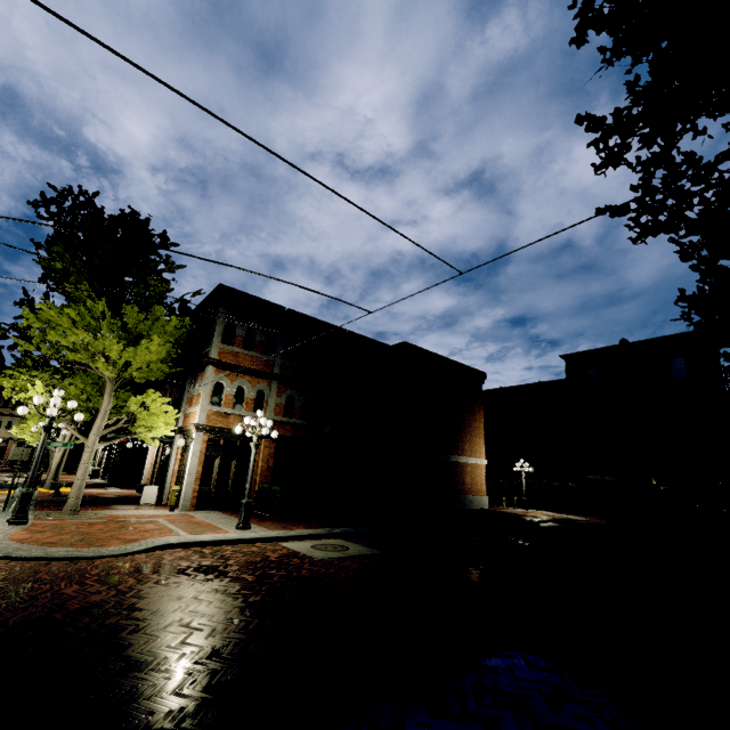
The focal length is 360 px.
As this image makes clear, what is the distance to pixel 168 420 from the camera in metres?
13.2

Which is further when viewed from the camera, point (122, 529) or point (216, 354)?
point (216, 354)

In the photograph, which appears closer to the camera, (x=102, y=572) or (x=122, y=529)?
(x=102, y=572)

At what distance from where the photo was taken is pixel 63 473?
35.0 meters

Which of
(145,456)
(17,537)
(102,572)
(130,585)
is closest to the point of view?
(130,585)

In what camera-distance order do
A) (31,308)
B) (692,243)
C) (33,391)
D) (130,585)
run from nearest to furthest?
(130,585)
(692,243)
(33,391)
(31,308)

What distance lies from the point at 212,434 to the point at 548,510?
93.7 feet

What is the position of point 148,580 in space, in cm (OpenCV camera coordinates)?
(-380, 378, 642)

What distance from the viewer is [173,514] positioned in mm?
13445

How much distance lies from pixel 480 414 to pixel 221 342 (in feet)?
67.2

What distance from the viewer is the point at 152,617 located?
491 centimetres

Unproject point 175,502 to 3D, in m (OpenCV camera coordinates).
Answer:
(-7.36, 5.32, 14.14)

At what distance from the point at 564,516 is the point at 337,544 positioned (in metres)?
21.8

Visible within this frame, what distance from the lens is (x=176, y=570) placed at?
705cm

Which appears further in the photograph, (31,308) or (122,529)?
(31,308)

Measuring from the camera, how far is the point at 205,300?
18.1 meters

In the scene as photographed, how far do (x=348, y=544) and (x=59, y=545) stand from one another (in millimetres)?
6949

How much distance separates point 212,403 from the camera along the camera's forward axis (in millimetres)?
15898

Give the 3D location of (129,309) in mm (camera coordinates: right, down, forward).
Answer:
(-8122, -1908, 12586)

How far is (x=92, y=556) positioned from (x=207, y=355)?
10468 millimetres

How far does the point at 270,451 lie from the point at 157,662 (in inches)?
528

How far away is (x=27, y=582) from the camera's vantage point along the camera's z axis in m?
5.97

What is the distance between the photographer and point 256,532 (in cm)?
1093
